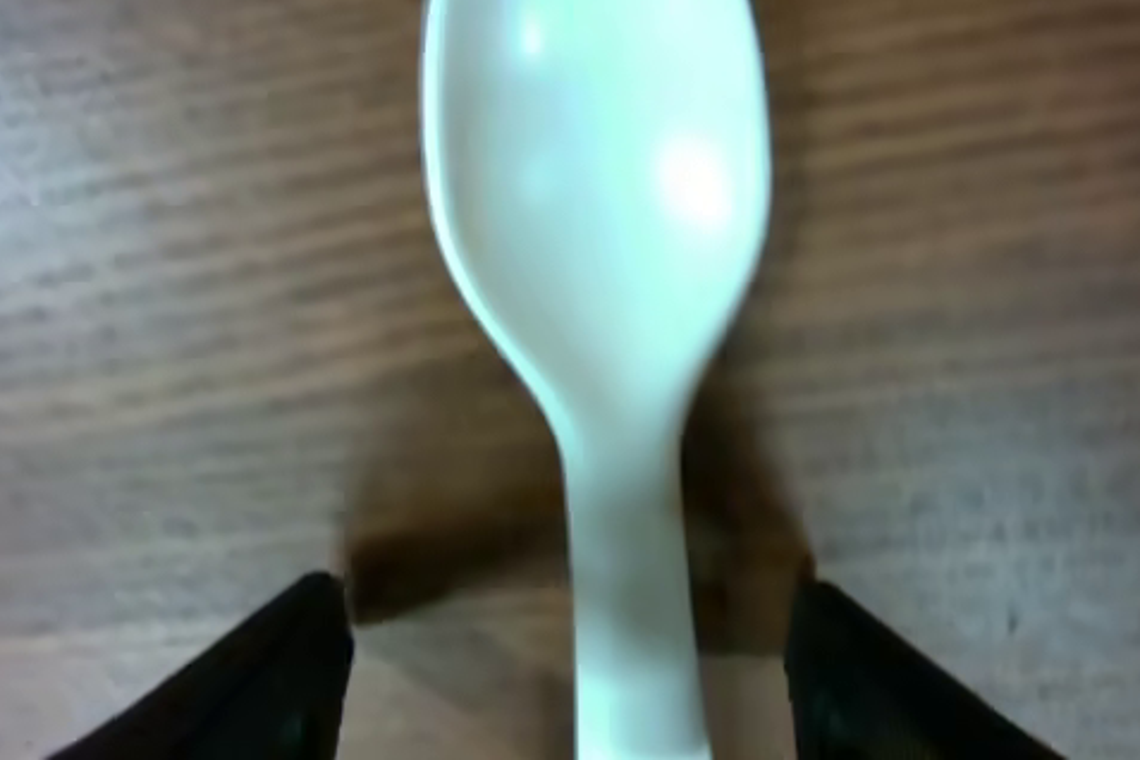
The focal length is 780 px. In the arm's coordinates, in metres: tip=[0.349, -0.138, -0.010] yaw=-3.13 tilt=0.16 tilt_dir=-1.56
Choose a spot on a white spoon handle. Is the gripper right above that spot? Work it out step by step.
White spoon handle: at (634, 629)
Going straight down, the gripper lands at: (565, 611)
Offset right in the picture: about 0.008 m
Offset up in the picture: about 0.002 m
Picture right, in the arm's axes = (cos(yaw), sin(yaw)) = (cos(-3.13), sin(-3.13)) = (-1.000, -0.012)
Picture up, in the arm's axes = (-sin(yaw), cos(yaw)) = (0.012, -1.000)
Move = offset right * picture right + offset up * picture up = 0.008 * (-1.000, -0.012) + 0.002 * (0.012, -1.000) = (-0.008, -0.002) m
New position = tip + move = (0.349, -0.138) + (-0.008, -0.002) = (0.341, -0.140) m
Distance to move = sqrt((-0.008)^2 + (-0.002)^2) = 0.008 m
Lined up (within 0.02 m)? 0.008 < 0.02, so yes
